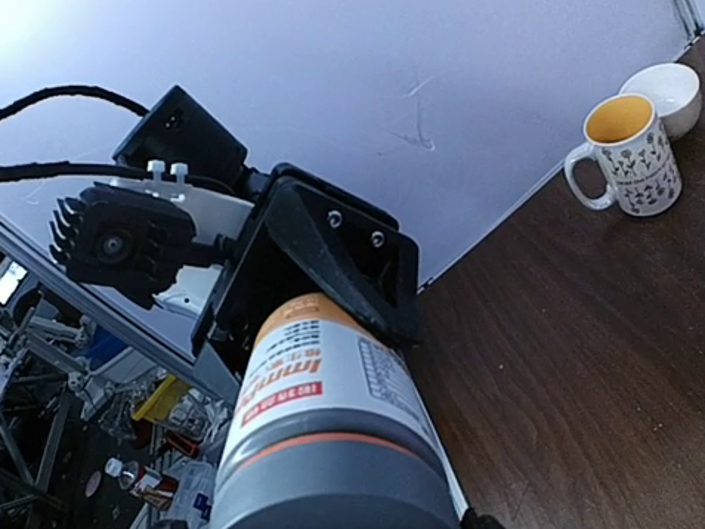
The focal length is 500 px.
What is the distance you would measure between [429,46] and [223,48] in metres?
0.265

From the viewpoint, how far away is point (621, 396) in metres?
0.421

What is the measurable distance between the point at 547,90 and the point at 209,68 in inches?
18.82

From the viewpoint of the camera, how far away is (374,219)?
21.0cm

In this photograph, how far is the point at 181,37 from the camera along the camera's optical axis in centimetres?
54.4

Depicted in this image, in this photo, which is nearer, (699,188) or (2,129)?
(699,188)

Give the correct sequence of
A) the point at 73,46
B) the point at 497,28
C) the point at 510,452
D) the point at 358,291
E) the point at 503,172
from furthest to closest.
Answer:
the point at 503,172, the point at 497,28, the point at 73,46, the point at 510,452, the point at 358,291

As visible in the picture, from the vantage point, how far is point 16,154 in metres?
0.548

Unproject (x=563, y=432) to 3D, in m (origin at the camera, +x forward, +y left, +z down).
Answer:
(0.442, -0.208, 0.161)

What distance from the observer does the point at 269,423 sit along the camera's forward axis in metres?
0.095

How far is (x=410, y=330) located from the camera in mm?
155

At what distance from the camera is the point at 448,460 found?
1.671 ft

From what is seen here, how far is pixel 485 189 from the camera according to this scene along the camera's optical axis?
734mm

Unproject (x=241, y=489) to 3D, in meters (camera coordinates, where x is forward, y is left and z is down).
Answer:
(0.079, 0.019, 0.039)

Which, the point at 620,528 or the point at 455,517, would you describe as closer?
the point at 455,517

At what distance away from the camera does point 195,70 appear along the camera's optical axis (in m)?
0.567

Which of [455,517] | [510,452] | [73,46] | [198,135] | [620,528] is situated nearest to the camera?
[455,517]

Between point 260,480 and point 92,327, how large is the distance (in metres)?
1.235

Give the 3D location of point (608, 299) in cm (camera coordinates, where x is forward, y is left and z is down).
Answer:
(49.9, -27.9, 3.6)

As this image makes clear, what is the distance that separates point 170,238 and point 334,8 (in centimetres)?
49.8

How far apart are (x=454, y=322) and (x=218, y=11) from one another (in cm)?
49.1

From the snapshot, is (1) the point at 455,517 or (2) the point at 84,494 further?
(2) the point at 84,494

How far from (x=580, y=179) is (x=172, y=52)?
0.558m
